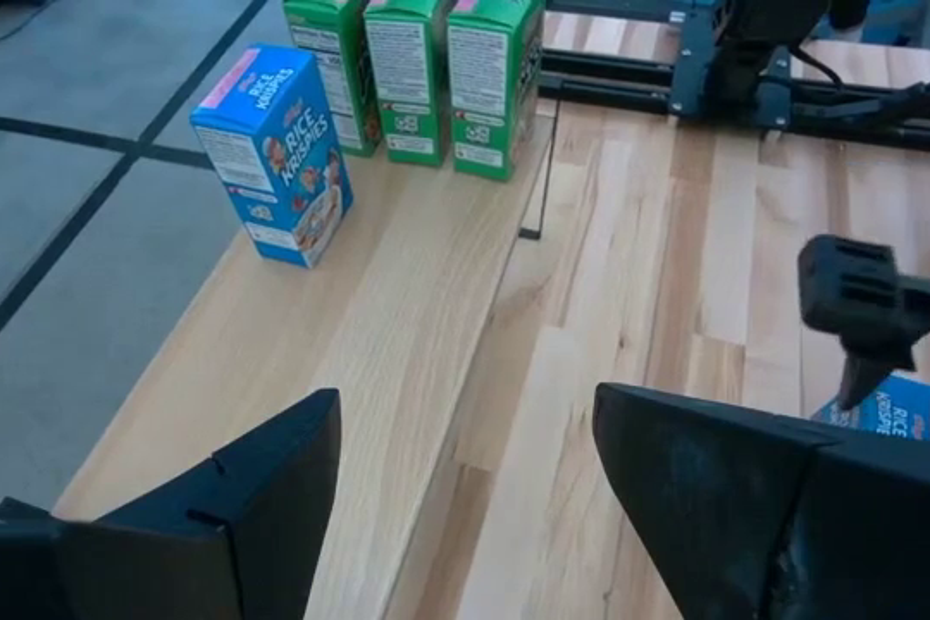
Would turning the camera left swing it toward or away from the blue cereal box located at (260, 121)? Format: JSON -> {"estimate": "toward"}
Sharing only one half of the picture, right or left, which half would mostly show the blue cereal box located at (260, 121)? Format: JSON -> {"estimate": "left"}
